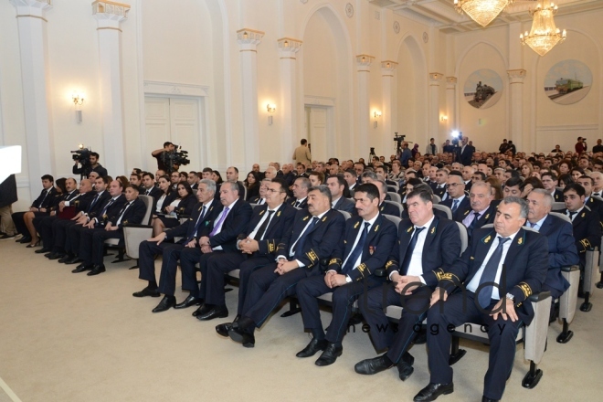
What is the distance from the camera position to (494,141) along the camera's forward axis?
20750 mm

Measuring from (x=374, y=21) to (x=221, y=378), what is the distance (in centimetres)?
1510

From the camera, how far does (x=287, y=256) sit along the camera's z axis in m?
4.39

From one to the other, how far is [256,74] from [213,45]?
1254mm

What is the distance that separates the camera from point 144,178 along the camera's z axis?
8.13 meters

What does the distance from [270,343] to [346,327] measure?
2.27ft

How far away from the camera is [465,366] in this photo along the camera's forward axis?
3.47m

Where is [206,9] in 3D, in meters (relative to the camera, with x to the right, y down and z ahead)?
(-2.30, -4.65, 11.96)

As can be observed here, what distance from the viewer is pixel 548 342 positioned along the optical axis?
12.6ft

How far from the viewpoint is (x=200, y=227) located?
5227 mm

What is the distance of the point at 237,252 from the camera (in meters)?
4.84

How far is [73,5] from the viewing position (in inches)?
374

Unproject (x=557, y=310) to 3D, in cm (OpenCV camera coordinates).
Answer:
(192, 82, 369)

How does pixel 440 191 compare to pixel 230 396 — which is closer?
pixel 230 396

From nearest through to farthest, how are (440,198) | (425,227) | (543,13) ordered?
(425,227)
(440,198)
(543,13)

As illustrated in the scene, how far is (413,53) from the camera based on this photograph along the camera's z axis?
18984 mm

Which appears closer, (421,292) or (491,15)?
(421,292)

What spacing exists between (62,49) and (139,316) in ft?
22.8

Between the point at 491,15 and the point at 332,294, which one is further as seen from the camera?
the point at 491,15

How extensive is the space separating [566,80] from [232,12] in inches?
546

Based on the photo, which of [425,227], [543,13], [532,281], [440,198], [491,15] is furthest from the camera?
[543,13]

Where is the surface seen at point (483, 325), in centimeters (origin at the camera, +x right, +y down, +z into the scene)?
(115, 79, 311)

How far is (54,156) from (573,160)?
11390 millimetres
